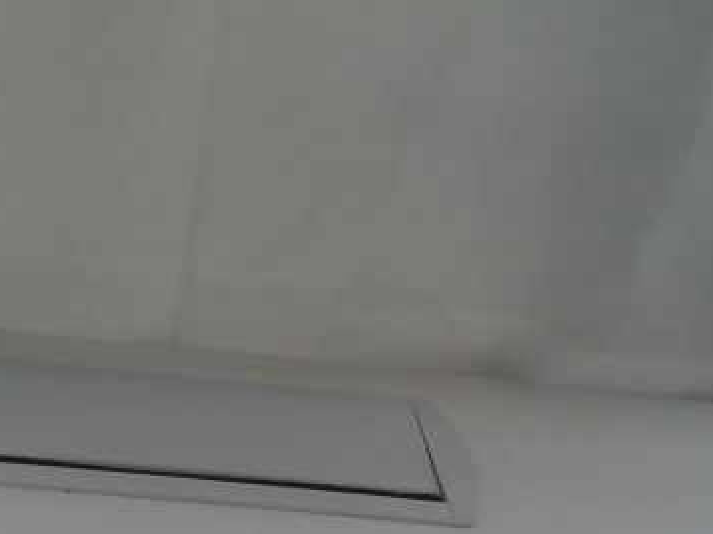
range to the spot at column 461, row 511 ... 470 mm
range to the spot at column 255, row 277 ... 567 mm
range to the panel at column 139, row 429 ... 482 mm
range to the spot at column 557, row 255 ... 586 mm
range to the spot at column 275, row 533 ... 425 mm
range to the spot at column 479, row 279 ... 588 mm
